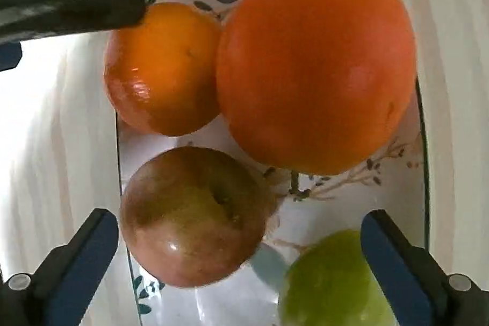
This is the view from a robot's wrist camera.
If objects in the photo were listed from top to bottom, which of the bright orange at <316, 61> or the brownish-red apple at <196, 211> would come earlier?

the bright orange

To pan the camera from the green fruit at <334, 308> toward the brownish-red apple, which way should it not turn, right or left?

right

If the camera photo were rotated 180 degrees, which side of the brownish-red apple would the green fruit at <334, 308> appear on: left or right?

left

